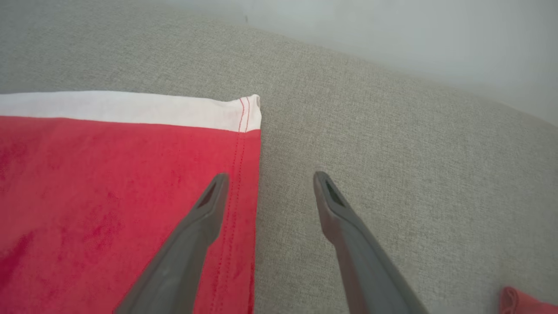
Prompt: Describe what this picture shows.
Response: Two dark gripper fingers are held over a grey surface, with a red cloth with a white border on the left and a small piece of something red at the lower right.

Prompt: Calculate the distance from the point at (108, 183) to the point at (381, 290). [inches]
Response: about 7 inches

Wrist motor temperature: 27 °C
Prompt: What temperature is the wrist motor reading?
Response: 27 °C

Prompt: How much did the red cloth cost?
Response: The photo doesn't show what the cloth cost, so I can't tell.

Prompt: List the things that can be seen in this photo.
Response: Gripper fingers, red and white cloth, grey surface, small red item at the edge

